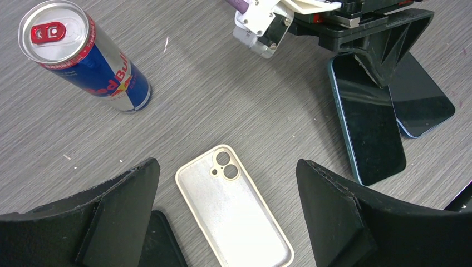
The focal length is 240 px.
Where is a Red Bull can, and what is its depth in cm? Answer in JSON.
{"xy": [64, 41], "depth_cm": 17.3}
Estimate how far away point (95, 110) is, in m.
0.30
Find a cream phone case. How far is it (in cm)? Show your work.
Pixel: (246, 238)
Edge pixels: (204, 234), (262, 199)
Size in pixels = sqrt((262 - 204)**2 + (234 - 199)**2) = 68 px
Real size ~ 7.7 cm
Distance = focal length * real size / size in pixels = 240 * 7.7 / 68 = 27.2 cm
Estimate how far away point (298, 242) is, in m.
0.27
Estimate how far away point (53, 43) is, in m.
0.17
